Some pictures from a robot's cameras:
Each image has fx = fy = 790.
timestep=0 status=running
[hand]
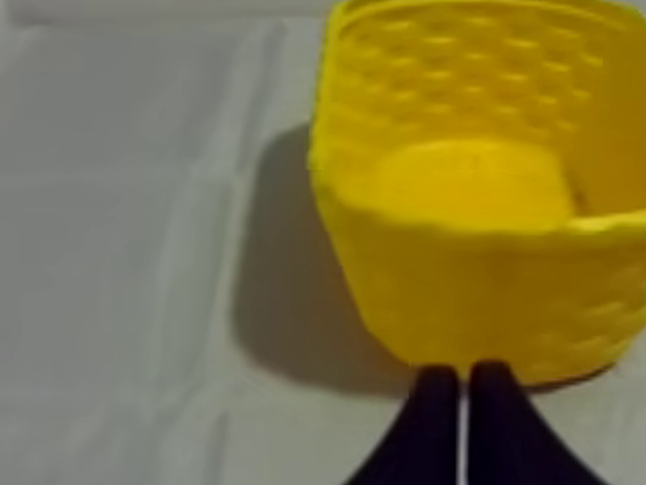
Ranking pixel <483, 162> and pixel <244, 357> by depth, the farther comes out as pixel <483, 162>.
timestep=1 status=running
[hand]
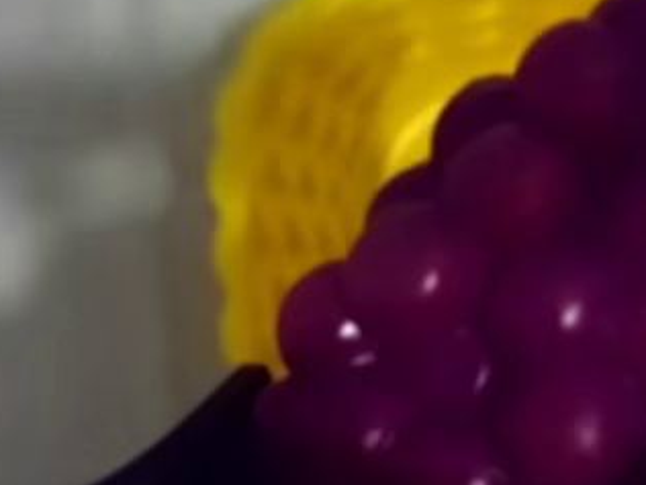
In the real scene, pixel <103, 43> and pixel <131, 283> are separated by 94mm, point to point.
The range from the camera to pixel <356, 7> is 186mm.
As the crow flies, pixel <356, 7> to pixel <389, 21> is 25mm.
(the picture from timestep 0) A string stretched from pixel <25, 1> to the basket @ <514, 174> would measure 483mm.
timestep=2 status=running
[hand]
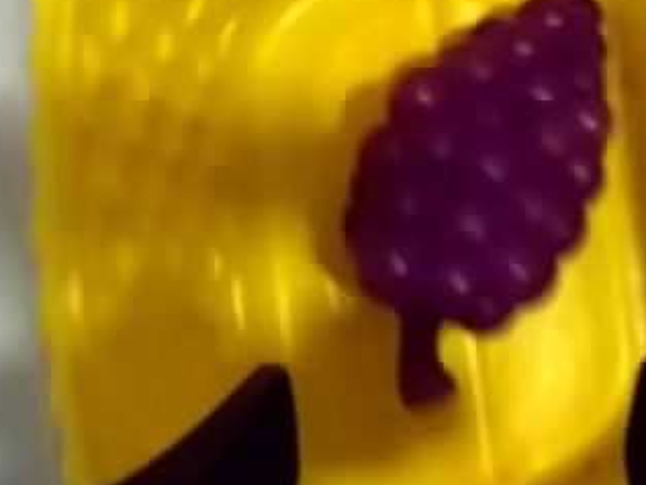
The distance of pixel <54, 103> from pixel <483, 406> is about 166mm.
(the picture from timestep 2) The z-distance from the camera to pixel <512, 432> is 250mm.
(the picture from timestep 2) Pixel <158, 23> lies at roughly 212mm from the camera.
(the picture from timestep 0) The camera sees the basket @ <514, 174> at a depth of 496mm.
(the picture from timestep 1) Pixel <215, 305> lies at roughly 287mm from the camera.
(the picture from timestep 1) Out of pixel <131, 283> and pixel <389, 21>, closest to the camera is pixel <389, 21>.
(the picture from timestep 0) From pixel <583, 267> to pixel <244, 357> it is 178mm.
